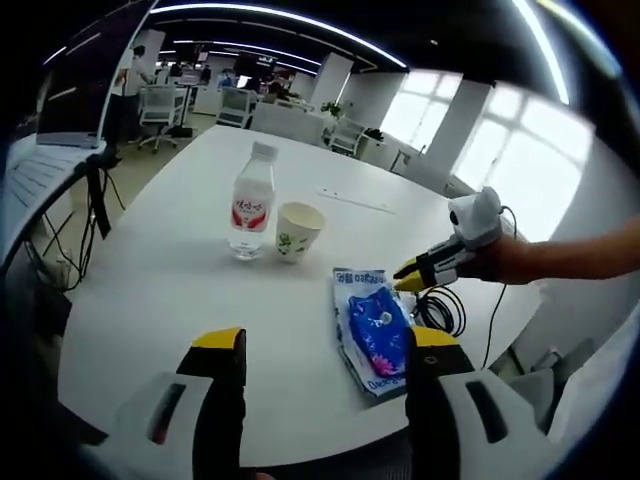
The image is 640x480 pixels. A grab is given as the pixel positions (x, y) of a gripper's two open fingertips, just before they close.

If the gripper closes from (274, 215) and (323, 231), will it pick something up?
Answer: Yes

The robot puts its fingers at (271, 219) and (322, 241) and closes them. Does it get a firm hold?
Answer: Yes

